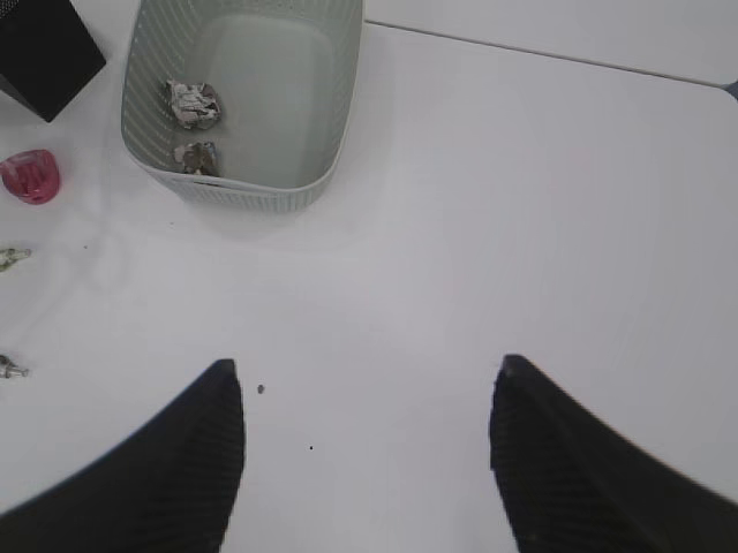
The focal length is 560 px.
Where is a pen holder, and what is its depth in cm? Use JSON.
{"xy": [39, 47], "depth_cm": 40.9}
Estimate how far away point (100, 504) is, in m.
0.069
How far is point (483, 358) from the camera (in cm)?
45.8
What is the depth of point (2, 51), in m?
0.384
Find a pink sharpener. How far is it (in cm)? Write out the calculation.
Pixel: (30, 175)
Edge pixels: (22, 152), (40, 204)
Size in pixels = √((40 − 22)² + (204 − 152)²) = 55 px
True size ≈ 4.2 cm
Depth = focal length × true size / size in pixels = 560 × 4.2 / 55 = 42.8 cm
